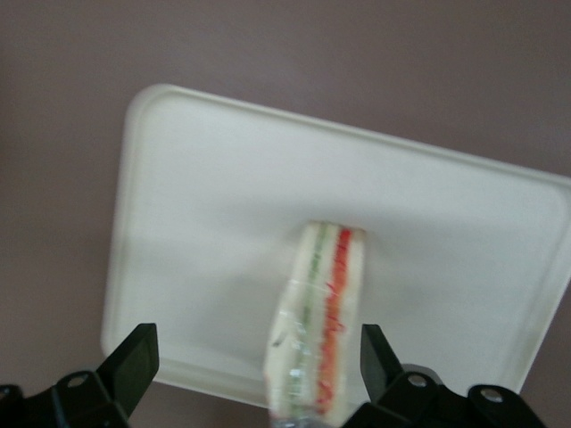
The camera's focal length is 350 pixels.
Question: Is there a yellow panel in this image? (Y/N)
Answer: N.

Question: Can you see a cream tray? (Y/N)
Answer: Y.

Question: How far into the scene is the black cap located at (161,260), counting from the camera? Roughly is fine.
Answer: The camera can't see the black cap from here.

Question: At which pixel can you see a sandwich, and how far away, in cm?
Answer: (321,321), 24 cm

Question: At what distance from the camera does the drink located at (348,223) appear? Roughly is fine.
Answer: I can't spot any drink.

